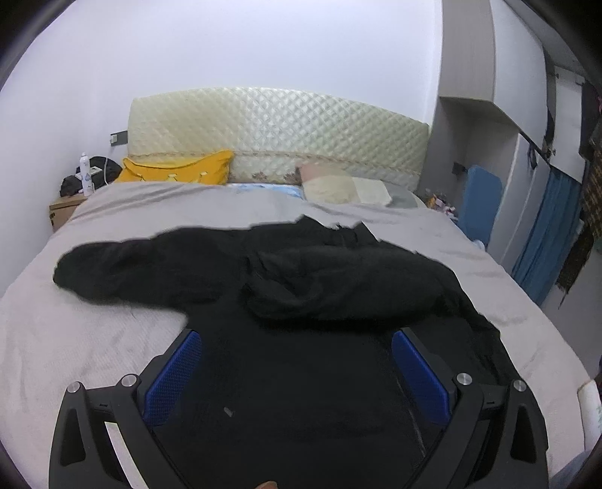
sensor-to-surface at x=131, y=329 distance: 11.9in.
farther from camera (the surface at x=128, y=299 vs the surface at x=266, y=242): The surface at x=266, y=242.
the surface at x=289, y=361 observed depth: 10.5in.
